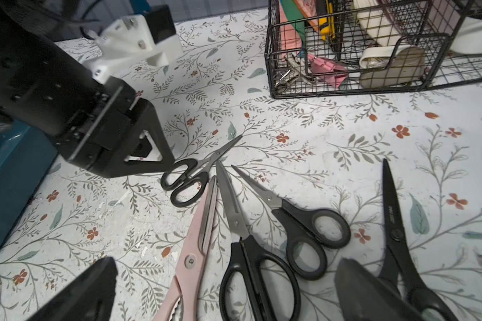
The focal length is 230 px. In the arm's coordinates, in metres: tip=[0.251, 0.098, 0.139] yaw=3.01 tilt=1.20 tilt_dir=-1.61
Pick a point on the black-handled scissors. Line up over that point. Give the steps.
Black-handled scissors: at (297, 220)
Spot straight below the gripper: (266, 313)
Gap right in the image ≈ 0.037 m
Gap up in the image ≈ 0.069 m
Image right, in the arm's axes = (cos(yaw), sin(yaw)) = (cos(3.01), sin(3.01)) = (-0.991, 0.131)
Image up, in the arm's axes = (-sin(yaw), cos(yaw)) = (-0.131, -0.991)
Move = gap right · image right + gap up · image up = 0.037 · (-0.991, 0.131) + 0.069 · (-0.131, -0.991) = (-0.046, -0.064) m
Goal = tip + move = (0.251, 0.098) + (-0.046, -0.064) = (0.205, 0.034) m
Distance to move = √((-0.046)² + (-0.064)²) = 0.079 m
Already lined up (within 0.02 m)? 0.079 ≥ 0.02, so no
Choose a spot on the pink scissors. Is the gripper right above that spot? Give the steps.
Pink scissors: at (186, 281)
Spot straight below the gripper: (266, 313)
Gap right in the image ≈ -0.073 m
Gap up in the image ≈ 0.026 m
Image right, in the arm's axes = (cos(yaw), sin(yaw)) = (cos(3.01), sin(3.01)) = (-0.991, 0.131)
Image up, in the arm's axes = (-sin(yaw), cos(yaw)) = (-0.131, -0.991)
Move = gap right · image right + gap up · image up = -0.073 · (-0.991, 0.131) + 0.026 · (-0.131, -0.991) = (0.069, -0.035) m
Goal = tip + move = (0.251, 0.098) + (0.069, -0.035) = (0.320, 0.063) m
Distance to move = √(0.069² + (-0.035)²) = 0.077 m
Lined up (within 0.02 m)? 0.077 ≥ 0.02, so no
